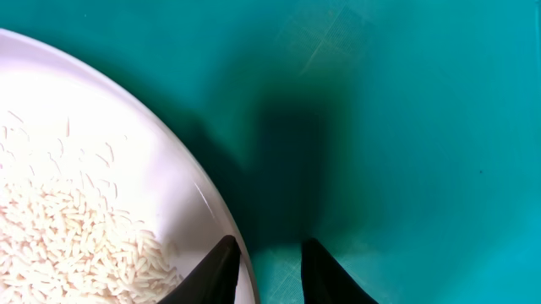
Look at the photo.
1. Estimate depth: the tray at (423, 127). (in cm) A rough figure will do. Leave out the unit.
9
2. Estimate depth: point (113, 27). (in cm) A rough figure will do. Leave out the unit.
9
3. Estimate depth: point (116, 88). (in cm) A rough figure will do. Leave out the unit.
9
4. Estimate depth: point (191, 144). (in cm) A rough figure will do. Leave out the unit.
10
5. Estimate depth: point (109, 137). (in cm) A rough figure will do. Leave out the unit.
10
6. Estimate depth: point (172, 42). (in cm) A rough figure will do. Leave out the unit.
9
